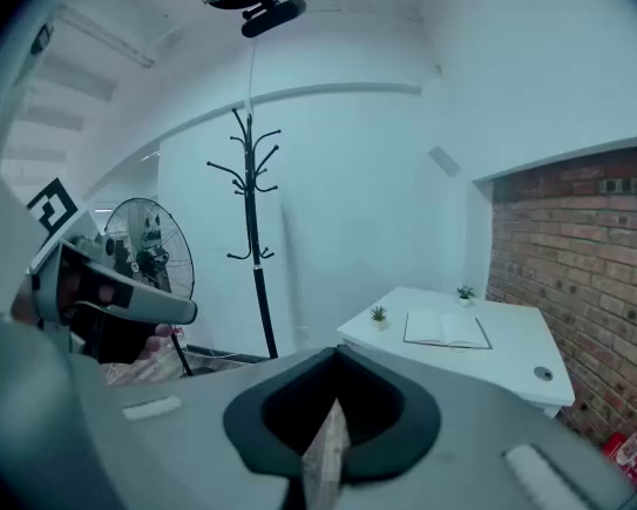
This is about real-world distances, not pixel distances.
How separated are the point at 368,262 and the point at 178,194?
1654 millimetres

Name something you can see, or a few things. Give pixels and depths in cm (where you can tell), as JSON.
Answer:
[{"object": "black coat stand", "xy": [256, 230], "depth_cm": 85.0}, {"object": "standing fan", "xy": [150, 264]}, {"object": "open notebook", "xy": [446, 330], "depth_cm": 52.5}]

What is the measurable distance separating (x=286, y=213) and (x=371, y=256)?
0.638 meters

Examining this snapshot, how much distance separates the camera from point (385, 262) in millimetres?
1125

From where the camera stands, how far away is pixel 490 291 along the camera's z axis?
827mm

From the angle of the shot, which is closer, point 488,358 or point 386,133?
point 488,358

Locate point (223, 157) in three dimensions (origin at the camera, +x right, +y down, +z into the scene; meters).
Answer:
(-0.737, -0.741, 1.189)

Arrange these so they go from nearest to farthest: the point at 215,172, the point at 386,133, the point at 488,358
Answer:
the point at 488,358
the point at 386,133
the point at 215,172

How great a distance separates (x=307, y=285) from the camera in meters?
1.237

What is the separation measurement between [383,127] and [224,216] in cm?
129.7

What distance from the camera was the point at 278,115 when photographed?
3.597 ft

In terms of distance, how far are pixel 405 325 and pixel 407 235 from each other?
66.8 cm

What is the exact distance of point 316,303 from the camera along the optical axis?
1.246m

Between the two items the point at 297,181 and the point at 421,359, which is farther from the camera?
the point at 297,181

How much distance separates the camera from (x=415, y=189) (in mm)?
1031

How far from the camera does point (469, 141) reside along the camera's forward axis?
2.435 ft

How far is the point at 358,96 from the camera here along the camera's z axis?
0.989 meters

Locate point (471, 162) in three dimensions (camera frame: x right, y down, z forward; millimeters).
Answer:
(913, -576, 779)
